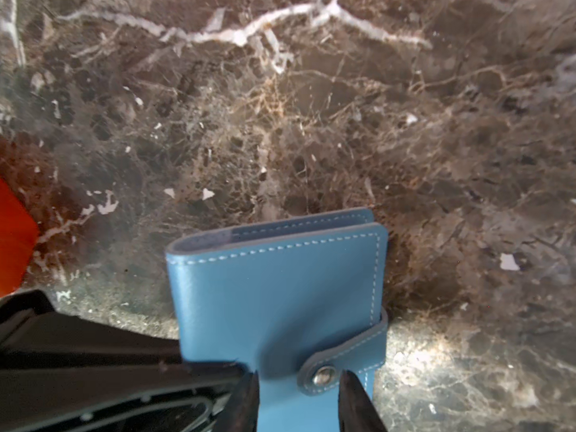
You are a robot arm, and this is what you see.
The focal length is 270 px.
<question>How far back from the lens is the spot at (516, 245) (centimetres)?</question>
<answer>10.4cm.</answer>
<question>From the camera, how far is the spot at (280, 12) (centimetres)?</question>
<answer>13.3cm.</answer>
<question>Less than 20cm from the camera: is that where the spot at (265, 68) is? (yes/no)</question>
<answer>Yes.</answer>
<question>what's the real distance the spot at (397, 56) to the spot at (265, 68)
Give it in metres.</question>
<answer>0.062m.</answer>
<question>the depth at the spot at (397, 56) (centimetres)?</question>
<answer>11.5cm.</answer>
